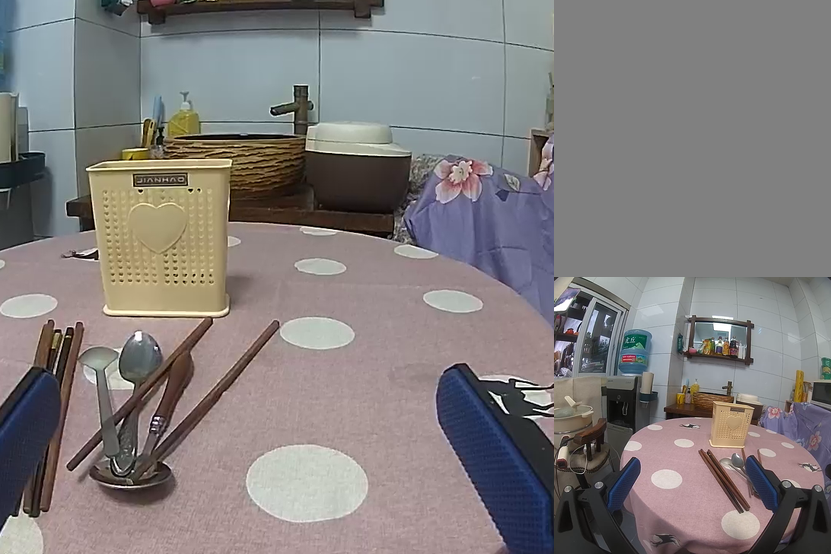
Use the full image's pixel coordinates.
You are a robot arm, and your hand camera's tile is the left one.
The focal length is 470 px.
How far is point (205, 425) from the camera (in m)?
0.302
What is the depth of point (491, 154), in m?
1.308
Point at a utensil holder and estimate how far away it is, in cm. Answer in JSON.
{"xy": [163, 238], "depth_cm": 45.2}
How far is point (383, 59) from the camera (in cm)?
131.1
